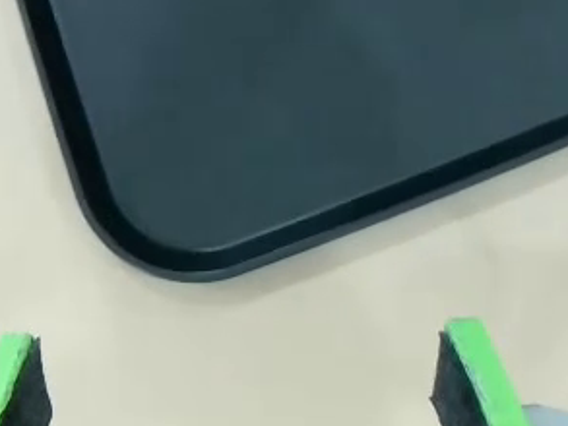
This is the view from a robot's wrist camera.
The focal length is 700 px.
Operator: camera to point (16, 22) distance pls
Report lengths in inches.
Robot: 13
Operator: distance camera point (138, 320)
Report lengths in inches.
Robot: 13
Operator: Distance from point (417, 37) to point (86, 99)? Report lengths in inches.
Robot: 6
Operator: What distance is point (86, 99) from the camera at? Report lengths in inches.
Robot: 13
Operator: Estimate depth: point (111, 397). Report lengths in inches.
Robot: 13
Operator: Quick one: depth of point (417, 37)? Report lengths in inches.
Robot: 13
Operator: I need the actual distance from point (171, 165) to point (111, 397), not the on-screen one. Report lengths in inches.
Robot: 4
